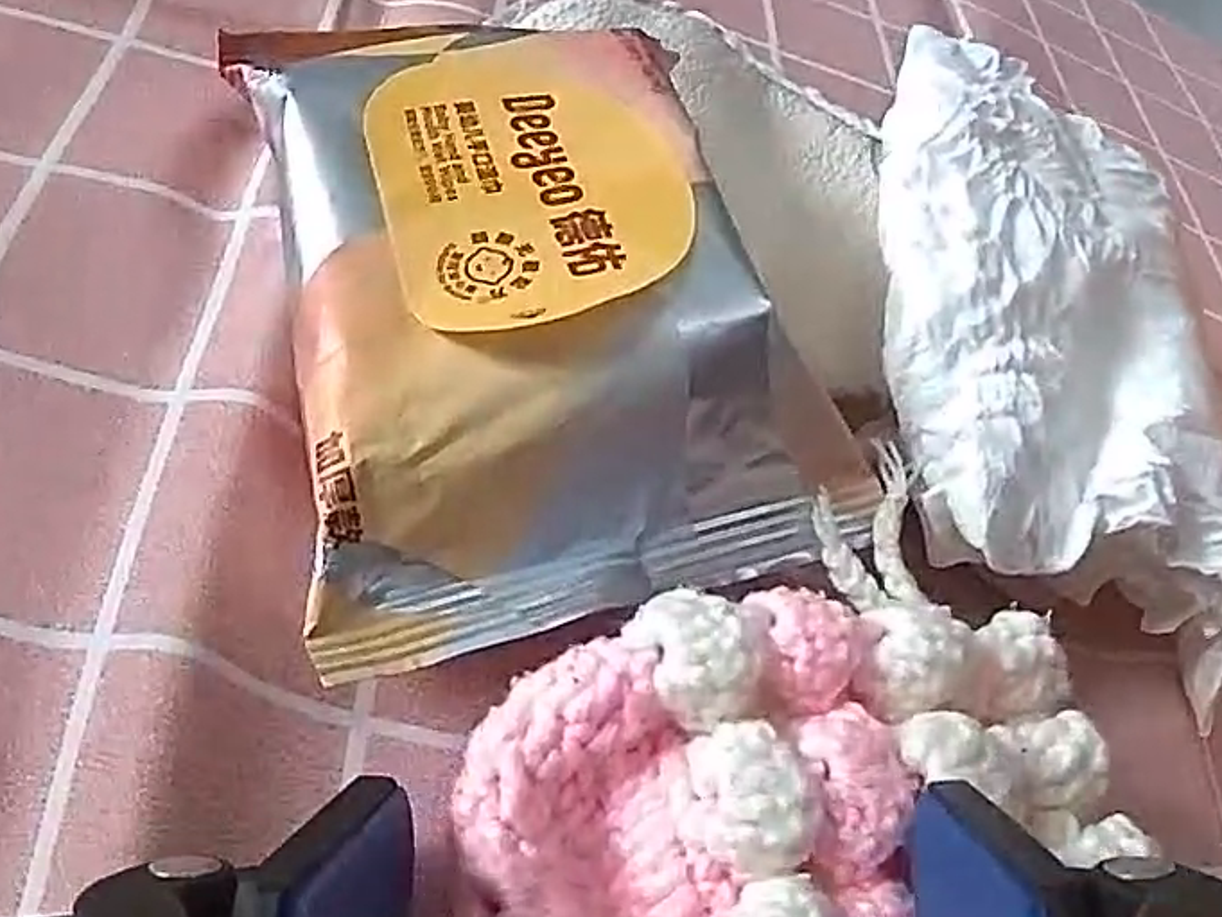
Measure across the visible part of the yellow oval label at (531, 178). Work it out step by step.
Real size ≈ 4.8 cm
Endpoints: (384, 213), (678, 145)
Size in the image = √((678 − 384)² + (213 − 145)²) = 302 px
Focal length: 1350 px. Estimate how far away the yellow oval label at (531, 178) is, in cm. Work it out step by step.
Depth = focal length × real size ÷ size in the image = 1350 × 4.8 ÷ 302 = 21.5 cm
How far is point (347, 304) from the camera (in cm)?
18.8
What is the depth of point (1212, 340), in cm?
35.1
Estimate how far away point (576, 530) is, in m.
0.188
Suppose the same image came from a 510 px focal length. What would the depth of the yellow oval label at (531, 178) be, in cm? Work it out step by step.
Depth = focal length × real size ÷ size in the image = 510 × 4.8 ÷ 302 = 8.1 cm
